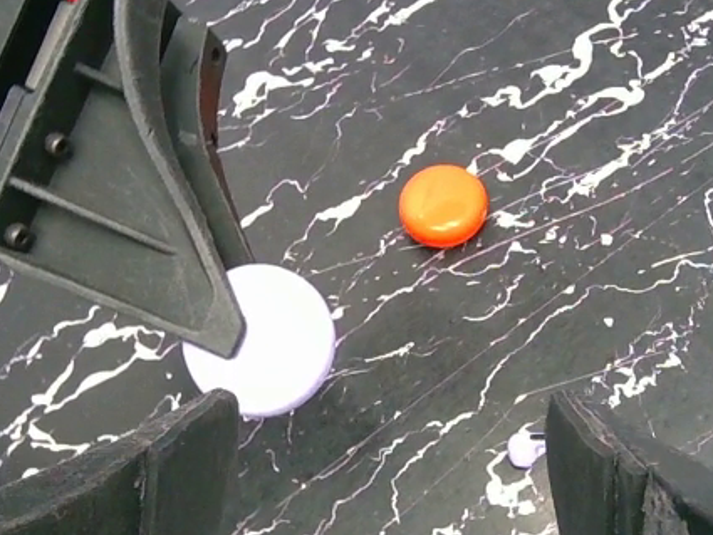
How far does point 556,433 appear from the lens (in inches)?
5.18

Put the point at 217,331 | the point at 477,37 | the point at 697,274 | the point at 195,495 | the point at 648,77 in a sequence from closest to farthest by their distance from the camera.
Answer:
the point at 195,495
the point at 217,331
the point at 697,274
the point at 648,77
the point at 477,37

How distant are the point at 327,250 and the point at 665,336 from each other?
0.633 ft

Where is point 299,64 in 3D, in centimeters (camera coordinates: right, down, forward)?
(-3.8, -13.9, 47.4)

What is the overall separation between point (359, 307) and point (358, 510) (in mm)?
110

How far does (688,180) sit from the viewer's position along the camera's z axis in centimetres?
35.3

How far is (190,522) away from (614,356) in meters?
0.26

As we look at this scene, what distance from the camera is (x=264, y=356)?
0.682 ft

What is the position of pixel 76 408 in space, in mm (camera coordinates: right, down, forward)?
(-159, 81, 388)

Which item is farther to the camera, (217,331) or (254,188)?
(254,188)

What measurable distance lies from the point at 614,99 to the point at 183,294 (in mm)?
299

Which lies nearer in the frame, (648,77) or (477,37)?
(648,77)

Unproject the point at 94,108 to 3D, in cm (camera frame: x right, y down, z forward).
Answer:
(-7.9, -4.8, 21.4)

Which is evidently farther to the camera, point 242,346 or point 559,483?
point 242,346

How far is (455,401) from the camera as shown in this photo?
0.33 metres

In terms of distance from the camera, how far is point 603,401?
308mm

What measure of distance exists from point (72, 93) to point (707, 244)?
29.7 cm

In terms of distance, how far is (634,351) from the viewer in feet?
1.04

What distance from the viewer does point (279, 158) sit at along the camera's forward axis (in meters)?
0.44

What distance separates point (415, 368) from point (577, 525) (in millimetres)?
230

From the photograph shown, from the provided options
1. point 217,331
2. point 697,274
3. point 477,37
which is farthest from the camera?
point 477,37

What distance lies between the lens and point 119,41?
0.667ft

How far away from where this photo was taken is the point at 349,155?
0.42m
